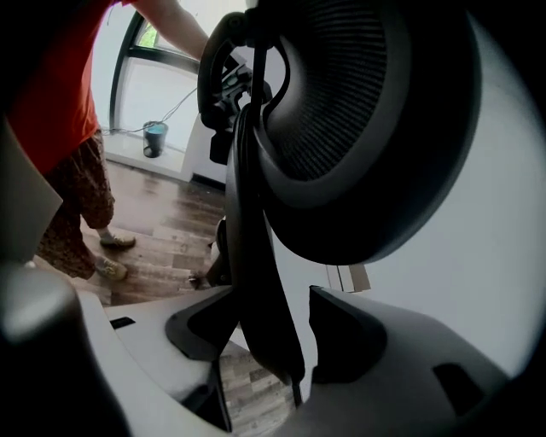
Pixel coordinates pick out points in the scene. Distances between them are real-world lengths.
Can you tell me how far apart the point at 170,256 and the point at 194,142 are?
1158 millimetres

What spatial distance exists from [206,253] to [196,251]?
8.3 cm

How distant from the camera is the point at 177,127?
950mm

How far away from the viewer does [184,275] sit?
741 millimetres

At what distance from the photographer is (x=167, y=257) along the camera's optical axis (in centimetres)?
72.2

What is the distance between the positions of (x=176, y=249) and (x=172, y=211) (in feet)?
1.118

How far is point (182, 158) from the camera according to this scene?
1154mm

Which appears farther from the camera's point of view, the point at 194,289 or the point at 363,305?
the point at 194,289

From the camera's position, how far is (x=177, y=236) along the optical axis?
83.9 centimetres

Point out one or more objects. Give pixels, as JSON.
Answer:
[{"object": "teal bucket", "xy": [153, 139]}]

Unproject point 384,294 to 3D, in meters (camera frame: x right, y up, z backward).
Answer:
(0.549, -0.371, -0.463)

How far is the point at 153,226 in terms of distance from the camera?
0.745 m

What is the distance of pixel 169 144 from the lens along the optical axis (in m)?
1.003

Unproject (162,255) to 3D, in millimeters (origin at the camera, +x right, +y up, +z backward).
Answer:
(-756, -251, -703)

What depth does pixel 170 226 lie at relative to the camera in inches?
33.02

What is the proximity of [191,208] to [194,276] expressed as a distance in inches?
23.68

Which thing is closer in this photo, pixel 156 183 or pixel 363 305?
pixel 363 305
